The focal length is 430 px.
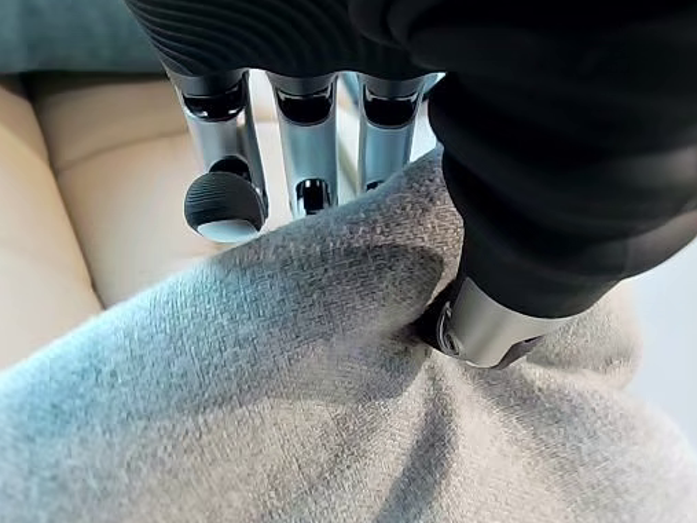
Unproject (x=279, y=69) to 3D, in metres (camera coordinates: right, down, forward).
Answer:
(-0.014, -0.039, 0.092)

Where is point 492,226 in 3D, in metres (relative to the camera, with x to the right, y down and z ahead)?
(0.020, -0.005, 0.061)

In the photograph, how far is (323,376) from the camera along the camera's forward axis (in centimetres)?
9.1

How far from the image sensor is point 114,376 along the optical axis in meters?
0.09

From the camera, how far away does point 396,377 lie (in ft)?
0.32

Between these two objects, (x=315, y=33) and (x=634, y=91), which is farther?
(x=315, y=33)

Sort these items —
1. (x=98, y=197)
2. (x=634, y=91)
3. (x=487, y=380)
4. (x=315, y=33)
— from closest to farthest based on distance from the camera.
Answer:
(x=634, y=91), (x=315, y=33), (x=487, y=380), (x=98, y=197)

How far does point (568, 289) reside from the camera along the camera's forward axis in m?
0.06

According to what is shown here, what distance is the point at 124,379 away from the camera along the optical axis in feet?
0.28

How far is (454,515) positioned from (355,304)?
0.05m

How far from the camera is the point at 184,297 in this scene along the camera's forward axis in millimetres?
87

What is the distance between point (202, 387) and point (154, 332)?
15 millimetres

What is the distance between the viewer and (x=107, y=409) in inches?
3.40

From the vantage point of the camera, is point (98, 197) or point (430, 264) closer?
point (430, 264)

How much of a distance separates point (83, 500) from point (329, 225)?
0.251 feet

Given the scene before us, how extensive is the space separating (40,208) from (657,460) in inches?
24.57

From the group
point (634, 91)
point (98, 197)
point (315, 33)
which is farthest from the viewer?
point (98, 197)

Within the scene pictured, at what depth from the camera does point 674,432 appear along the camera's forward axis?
107 mm

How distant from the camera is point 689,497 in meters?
0.10

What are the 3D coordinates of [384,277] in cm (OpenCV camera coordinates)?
(0.7, 0.3, 8.7)

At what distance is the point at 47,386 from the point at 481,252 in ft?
0.29

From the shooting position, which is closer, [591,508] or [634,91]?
[634,91]
